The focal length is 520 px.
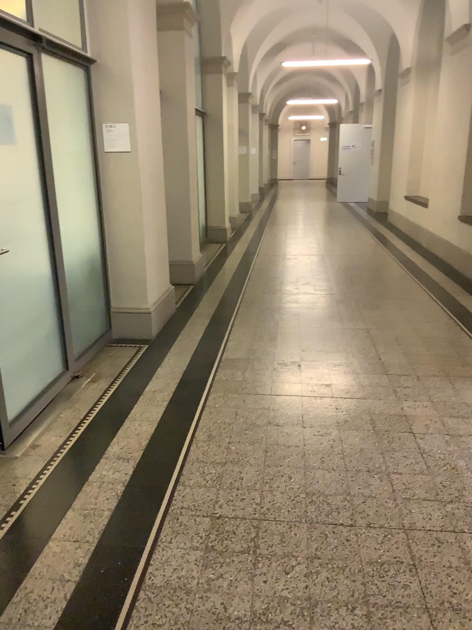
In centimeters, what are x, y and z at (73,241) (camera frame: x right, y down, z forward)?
(-117, -49, 379)

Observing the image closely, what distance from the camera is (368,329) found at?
454cm

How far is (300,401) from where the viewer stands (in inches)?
130

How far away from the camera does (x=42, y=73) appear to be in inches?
121

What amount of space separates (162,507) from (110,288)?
2551mm

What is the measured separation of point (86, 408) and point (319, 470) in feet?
4.91

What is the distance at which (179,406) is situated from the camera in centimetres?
327

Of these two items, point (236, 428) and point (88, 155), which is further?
point (88, 155)

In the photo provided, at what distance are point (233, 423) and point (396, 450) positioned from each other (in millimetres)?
907

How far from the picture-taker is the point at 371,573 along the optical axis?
194 centimetres

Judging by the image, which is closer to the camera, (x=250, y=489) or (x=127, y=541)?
(x=127, y=541)

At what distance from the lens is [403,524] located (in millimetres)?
2184

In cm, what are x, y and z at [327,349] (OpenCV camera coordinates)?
(73, 33, 412)

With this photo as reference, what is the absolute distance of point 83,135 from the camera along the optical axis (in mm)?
3990

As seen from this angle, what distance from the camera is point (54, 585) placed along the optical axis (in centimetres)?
189

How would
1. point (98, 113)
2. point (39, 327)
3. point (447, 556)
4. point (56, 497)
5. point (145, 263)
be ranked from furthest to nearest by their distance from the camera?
point (145, 263) → point (98, 113) → point (39, 327) → point (56, 497) → point (447, 556)

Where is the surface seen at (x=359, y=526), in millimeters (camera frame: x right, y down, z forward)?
(515, 907, 2170)

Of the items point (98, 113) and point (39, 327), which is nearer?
point (39, 327)

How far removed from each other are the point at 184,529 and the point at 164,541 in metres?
0.10

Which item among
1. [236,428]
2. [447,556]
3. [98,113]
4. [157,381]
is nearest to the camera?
[447,556]

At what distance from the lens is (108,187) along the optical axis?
4.21 m

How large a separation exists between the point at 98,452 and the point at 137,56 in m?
2.94

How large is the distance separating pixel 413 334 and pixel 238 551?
291cm
